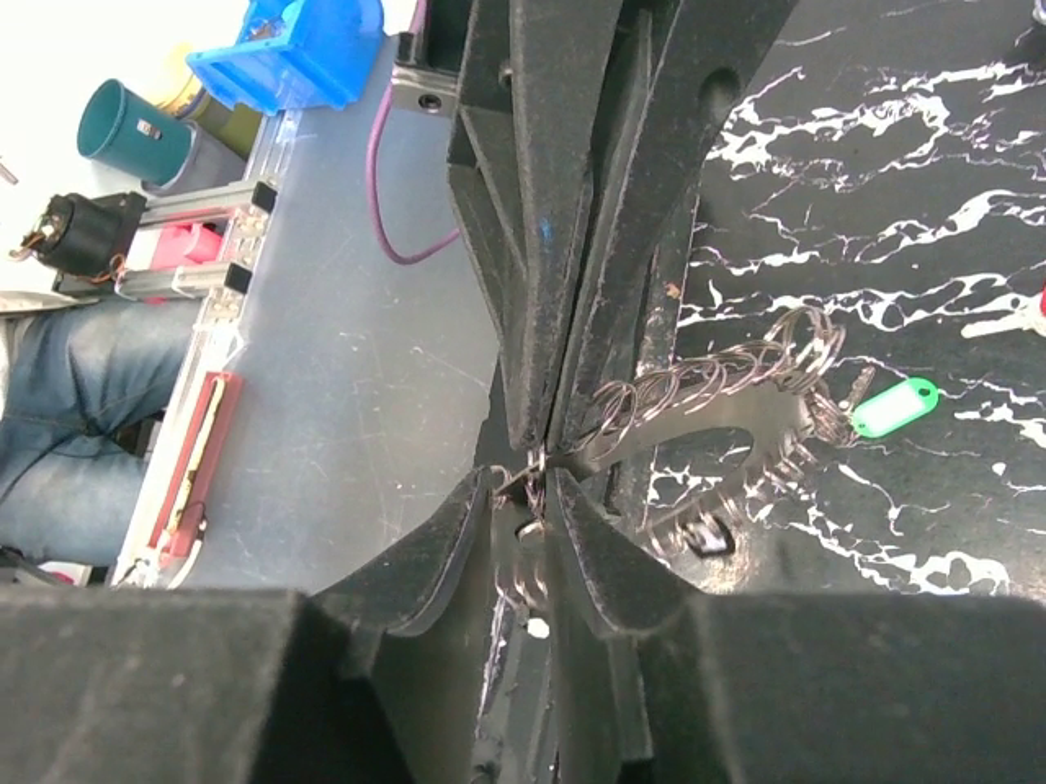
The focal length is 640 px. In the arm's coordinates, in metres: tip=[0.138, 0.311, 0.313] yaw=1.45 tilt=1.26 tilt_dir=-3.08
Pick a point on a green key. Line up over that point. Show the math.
Green key: at (909, 399)
Going straight down, the gripper lands at: (523, 486)
Gap right in the image ≈ 0.101 m
Gap up in the image ≈ 0.097 m
Image right, in the arm's axes = (cos(yaw), sin(yaw)) = (cos(1.45), sin(1.45)) = (0.121, 0.993)
Image up, in the arm's axes = (-sin(yaw), cos(yaw)) = (-0.993, 0.121)
Move = gap right × image right + gap up × image up = 0.101 × (0.121, 0.993) + 0.097 × (-0.993, 0.121) = (-0.084, 0.112) m
Target = tip + move = (0.138, 0.311) + (-0.084, 0.112) = (0.054, 0.423) m
Length of the move = √((-0.084)² + 0.112²) = 0.140 m
Lined up to begin with (within 0.02 m)? 0.140 ≥ 0.02, so no
